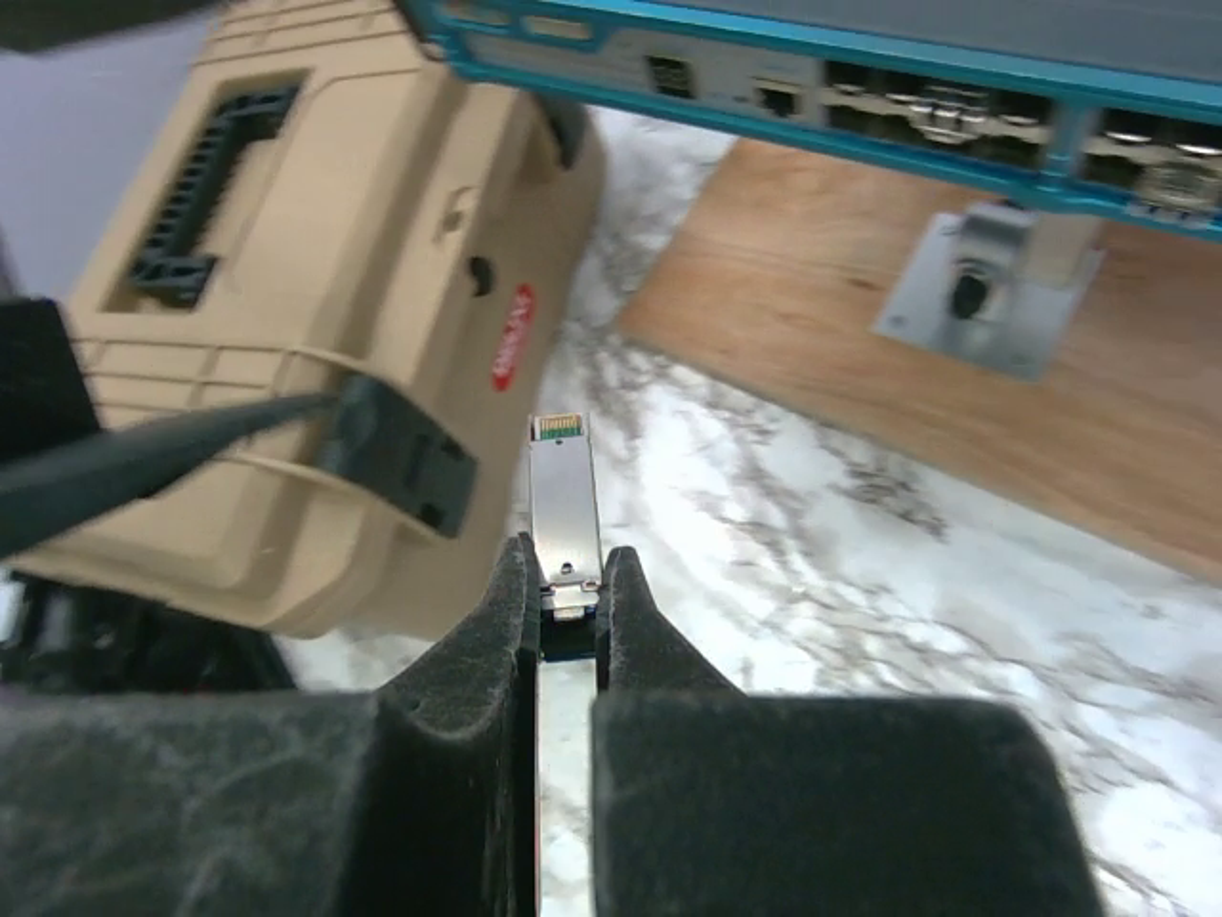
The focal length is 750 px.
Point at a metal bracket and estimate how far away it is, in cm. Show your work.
Pixel: (995, 281)
Edge pixels: (918, 251), (1076, 306)
Size in pixels = √((1076 - 918)² + (306 - 251)²) = 167 px
Physical size ≈ 10.0 cm
Distance = focal length · physical size / size in pixels = 750 · 10.0 / 167 = 44.9 cm
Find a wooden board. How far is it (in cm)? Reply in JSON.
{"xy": [766, 295], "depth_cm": 51.5}
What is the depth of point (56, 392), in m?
0.200
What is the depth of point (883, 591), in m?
0.429
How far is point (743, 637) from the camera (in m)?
0.446
